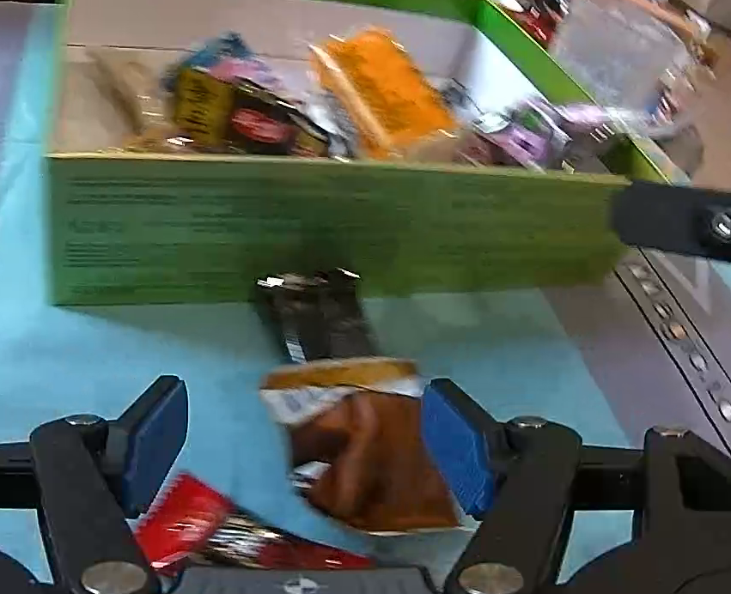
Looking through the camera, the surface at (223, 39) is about 0.33 metres away.
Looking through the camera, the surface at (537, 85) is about 0.37 metres away.
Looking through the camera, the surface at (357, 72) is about 0.29 metres away.
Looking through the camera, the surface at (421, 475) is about 0.20 metres away.
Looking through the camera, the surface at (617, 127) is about 0.30 metres away.
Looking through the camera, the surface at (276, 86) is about 0.32 metres away.
